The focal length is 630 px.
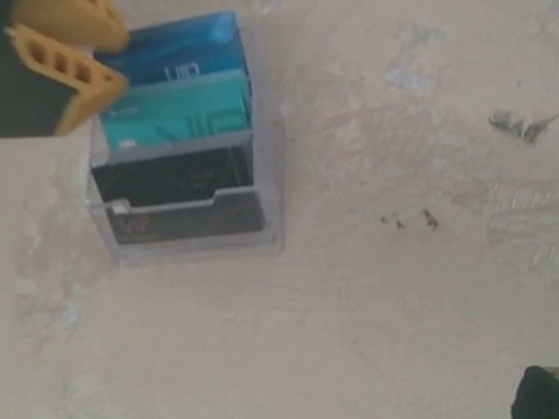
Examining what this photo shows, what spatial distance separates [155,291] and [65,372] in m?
0.069

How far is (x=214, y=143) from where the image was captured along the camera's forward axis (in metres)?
0.338

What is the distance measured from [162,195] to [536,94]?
0.221 metres

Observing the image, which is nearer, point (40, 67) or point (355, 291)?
point (40, 67)

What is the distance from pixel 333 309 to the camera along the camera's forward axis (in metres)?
0.336

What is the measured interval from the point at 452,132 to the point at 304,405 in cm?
17.4

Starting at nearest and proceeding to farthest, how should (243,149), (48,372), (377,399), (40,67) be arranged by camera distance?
(40,67), (377,399), (243,149), (48,372)

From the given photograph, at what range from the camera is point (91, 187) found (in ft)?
1.257

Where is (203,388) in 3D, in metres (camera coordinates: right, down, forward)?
(-0.040, 0.094, 0.332)

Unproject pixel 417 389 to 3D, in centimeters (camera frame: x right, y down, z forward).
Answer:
(6.5, 8.5, 30.7)

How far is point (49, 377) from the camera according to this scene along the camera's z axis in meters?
0.357

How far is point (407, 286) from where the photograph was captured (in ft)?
1.089

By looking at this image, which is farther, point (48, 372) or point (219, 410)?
point (48, 372)

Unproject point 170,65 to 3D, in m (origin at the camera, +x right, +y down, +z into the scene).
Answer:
(-0.065, -0.086, 0.363)

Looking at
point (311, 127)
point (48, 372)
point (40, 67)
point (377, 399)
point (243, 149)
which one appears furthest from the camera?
point (311, 127)

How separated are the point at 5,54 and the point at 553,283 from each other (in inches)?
10.73

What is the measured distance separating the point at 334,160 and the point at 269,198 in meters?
0.051

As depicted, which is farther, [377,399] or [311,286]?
[311,286]

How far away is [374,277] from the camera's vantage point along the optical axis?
33.9cm

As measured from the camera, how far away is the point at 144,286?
370 millimetres

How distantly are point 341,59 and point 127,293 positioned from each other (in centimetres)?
20.4

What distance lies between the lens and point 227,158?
1.105 feet

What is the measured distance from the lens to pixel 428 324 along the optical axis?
0.320 metres
